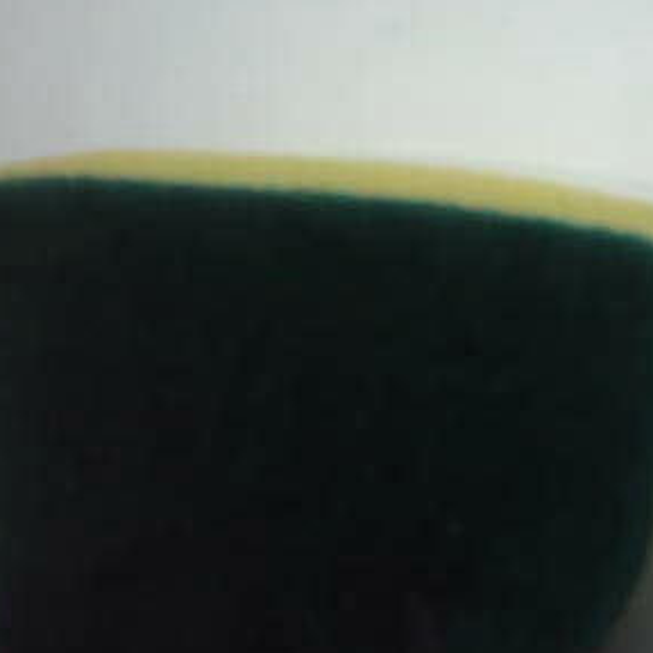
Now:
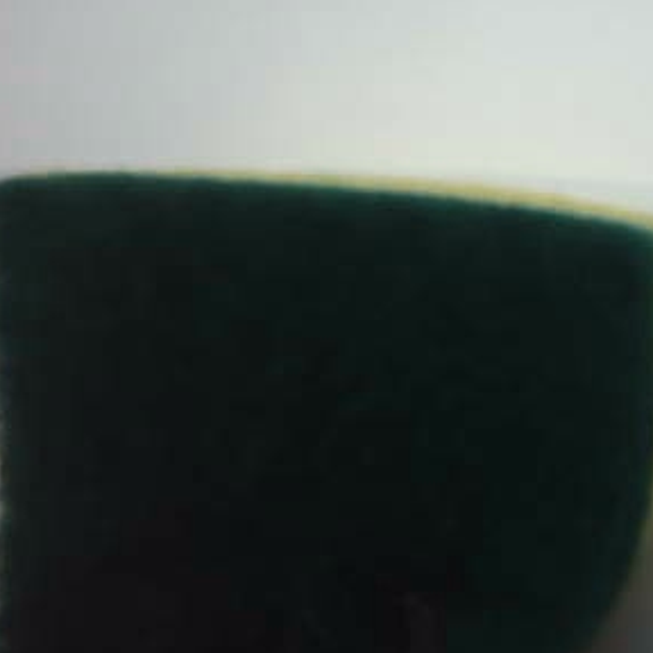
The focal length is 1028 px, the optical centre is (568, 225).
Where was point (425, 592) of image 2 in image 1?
on the gripper
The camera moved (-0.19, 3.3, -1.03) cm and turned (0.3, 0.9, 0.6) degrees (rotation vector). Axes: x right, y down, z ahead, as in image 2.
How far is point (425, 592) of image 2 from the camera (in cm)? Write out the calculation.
Same point in image 1: it moves with the camera, so can't triangulate
Depth ≈ 8.5 cm
